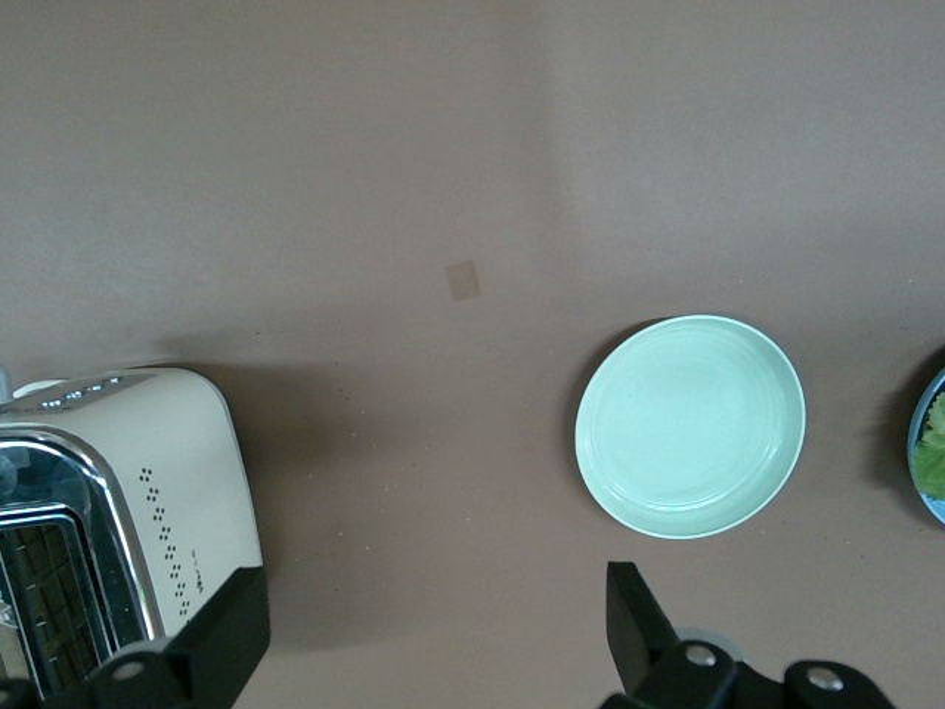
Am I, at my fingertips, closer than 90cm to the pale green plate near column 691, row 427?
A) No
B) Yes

B

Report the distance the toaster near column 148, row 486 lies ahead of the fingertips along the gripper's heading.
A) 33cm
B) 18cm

B

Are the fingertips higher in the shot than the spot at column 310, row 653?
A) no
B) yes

B

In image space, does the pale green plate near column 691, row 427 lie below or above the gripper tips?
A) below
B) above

B

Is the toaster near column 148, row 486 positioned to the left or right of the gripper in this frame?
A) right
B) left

B

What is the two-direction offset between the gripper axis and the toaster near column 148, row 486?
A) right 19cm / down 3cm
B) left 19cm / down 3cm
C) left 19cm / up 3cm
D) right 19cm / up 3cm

B

